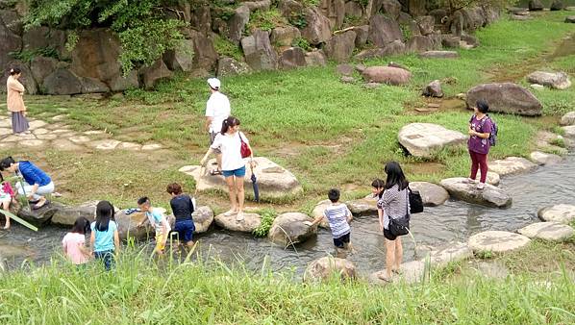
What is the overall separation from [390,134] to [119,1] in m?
7.54

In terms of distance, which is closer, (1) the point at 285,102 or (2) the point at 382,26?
(1) the point at 285,102

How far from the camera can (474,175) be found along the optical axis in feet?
32.5

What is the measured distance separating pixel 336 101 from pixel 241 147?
21.7 ft

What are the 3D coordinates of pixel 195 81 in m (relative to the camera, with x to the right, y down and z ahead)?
(-2.56, -2.27, 16.50)

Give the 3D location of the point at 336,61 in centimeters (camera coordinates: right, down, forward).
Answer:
(163, -341, 1989)

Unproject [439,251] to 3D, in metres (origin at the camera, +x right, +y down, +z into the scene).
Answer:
(1.96, 1.15, 7.63)

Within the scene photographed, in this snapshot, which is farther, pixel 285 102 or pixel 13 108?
pixel 285 102

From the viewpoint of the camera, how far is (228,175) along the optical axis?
872 cm

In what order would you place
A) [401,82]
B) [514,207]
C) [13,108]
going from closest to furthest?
[514,207], [13,108], [401,82]

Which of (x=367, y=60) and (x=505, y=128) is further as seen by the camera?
(x=367, y=60)

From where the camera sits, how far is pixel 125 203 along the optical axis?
9.19 m

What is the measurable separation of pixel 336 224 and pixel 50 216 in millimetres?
4327

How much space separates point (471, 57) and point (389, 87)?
22.0 ft

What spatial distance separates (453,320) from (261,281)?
1.39 meters

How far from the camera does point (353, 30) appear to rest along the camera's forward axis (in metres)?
20.9

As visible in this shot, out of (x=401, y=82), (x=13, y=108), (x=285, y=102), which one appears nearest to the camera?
(x=13, y=108)

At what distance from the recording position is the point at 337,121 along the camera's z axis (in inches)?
527

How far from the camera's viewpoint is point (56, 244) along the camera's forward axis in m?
8.14

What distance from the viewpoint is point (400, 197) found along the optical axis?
680 centimetres

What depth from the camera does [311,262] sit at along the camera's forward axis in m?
7.63

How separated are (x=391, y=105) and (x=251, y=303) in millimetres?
11670

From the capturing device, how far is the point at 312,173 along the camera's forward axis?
10.7 m
